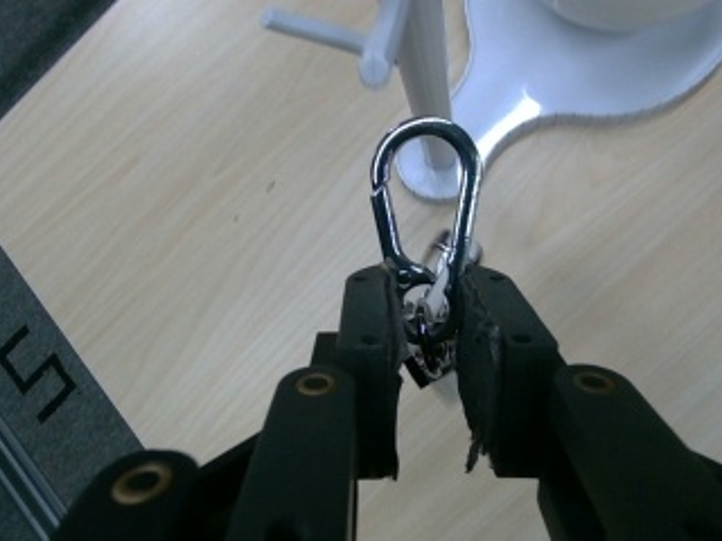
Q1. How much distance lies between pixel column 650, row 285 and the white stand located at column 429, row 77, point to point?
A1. 19.5cm.

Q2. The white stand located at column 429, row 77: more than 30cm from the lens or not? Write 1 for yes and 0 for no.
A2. 0

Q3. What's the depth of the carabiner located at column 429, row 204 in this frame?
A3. 32.5cm.

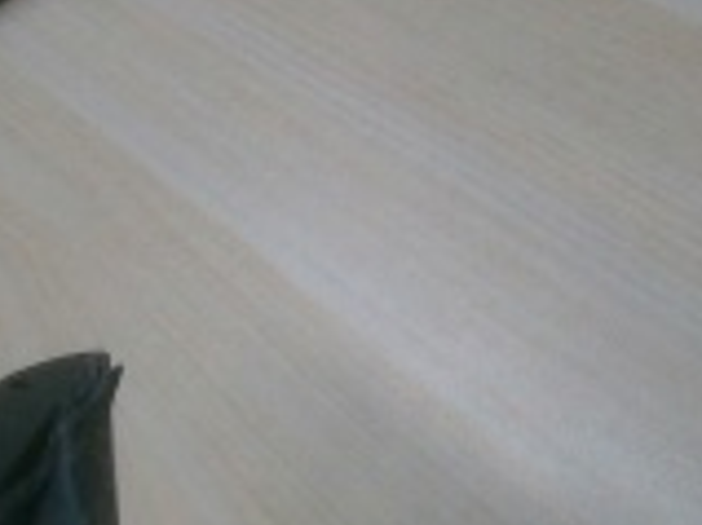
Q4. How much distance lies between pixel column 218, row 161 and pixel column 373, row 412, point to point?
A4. 6.1cm.

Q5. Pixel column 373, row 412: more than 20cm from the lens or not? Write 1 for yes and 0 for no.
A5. 0

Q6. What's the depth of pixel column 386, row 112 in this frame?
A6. 17.9cm.

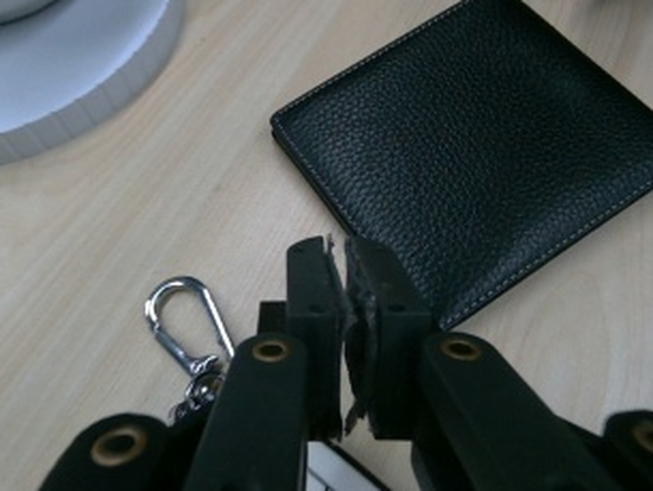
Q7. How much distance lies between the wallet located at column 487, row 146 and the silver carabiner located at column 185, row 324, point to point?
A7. 11.8cm.

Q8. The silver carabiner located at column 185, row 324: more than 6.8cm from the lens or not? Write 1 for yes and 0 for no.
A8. 1

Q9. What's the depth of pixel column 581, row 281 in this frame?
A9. 15.8cm.

